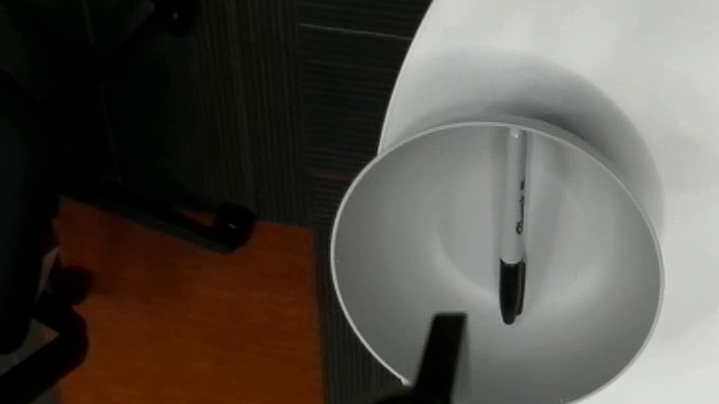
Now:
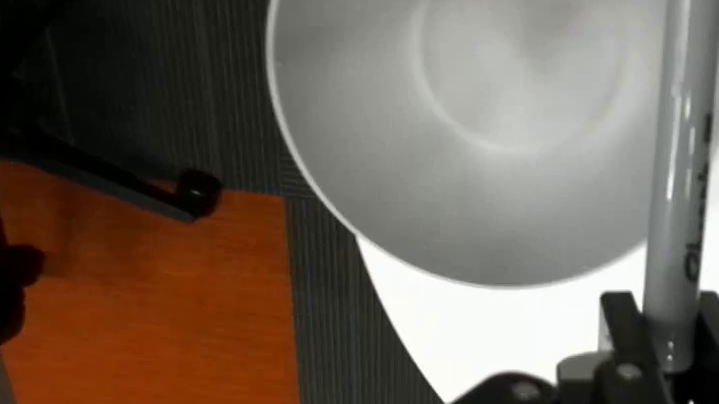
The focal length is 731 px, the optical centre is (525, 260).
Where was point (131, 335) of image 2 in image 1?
[170, 349]
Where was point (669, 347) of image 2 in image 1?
on the gripper
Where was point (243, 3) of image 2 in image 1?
[277, 59]
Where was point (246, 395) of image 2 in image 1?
out of view
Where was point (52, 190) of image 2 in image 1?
[101, 219]
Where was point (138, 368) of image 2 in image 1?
[176, 378]
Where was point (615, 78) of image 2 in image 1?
[585, 246]
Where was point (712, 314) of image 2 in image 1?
on the gripper
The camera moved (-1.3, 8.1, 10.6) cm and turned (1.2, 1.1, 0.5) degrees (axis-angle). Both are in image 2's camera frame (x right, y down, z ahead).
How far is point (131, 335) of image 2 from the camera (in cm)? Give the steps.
Match in image 1: (170, 349)
Lens distortion: small
Corrected for the turn = (170, 349) rotated by (-1.2, -1.1, -0.5) degrees = (152, 369)
Shift in y = 369 - 335 = 34 px
Pixels from centre = 369 - 260 = 109 px
Depth = (focal length × move down - pixels from centre × move ahead) / shift = (731 × 8.1 - 109 × 10.6) / 34 = (5921.1 - 1155.4) / 34 = 4765.7 / 34 = 140.2 cm
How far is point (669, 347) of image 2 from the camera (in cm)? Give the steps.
Match in image 1: it moves with the camera, so can't triangulate
Estimated depth ≈ 15.0 cm
